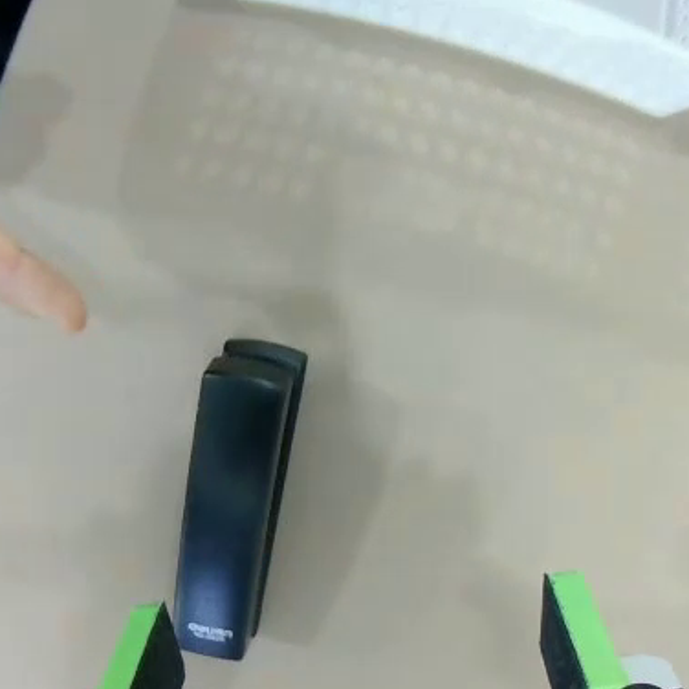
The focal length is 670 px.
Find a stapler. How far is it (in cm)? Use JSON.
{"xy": [239, 501], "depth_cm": 21.5}
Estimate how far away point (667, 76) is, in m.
0.190
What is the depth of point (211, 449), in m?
0.211
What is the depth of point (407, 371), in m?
0.256
